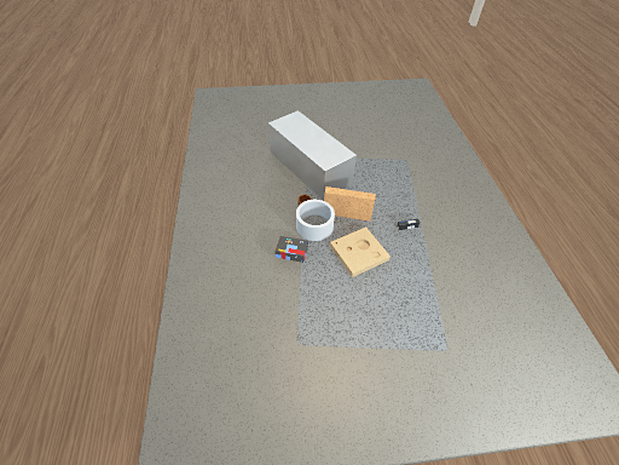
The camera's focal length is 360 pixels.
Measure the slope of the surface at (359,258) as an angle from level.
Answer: 0°
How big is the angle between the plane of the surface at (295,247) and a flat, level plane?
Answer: 1°
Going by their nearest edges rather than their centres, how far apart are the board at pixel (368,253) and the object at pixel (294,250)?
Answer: 5 centimetres
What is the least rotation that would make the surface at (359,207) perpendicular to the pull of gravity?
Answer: 90°
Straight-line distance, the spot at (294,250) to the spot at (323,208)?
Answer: 14 centimetres
